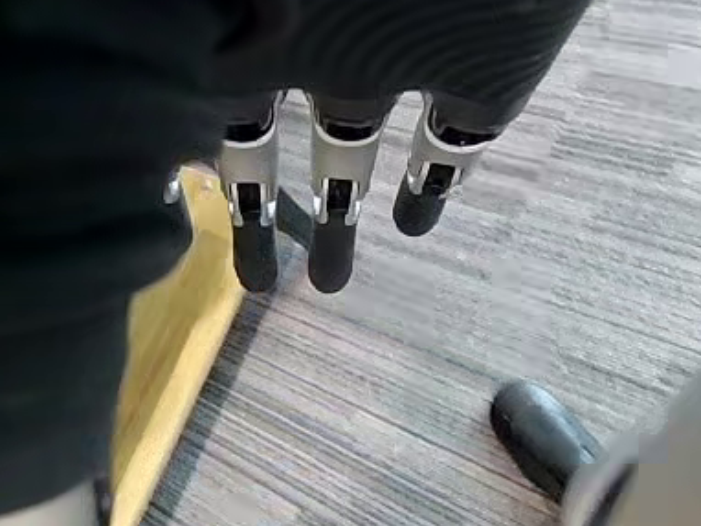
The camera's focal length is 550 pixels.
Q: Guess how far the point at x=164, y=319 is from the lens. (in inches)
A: It's roughly 22.0 in from the lens.
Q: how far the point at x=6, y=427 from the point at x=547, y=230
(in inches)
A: Roughly 22.8 in.
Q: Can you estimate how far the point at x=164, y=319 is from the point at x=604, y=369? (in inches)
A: Around 16.9 in.
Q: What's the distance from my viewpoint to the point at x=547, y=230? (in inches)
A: Maybe 22.8 in.
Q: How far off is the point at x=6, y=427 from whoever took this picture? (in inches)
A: It's roughly 1.8 in from the lens.
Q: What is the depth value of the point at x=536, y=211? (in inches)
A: About 23.1 in from the camera.
